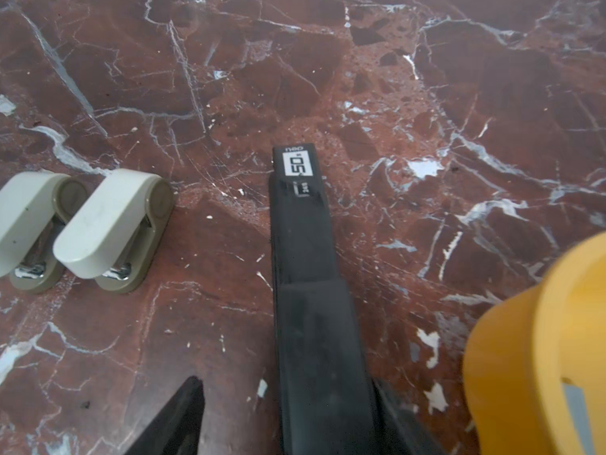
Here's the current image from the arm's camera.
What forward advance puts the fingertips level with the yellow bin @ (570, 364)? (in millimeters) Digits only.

24

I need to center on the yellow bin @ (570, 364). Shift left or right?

right

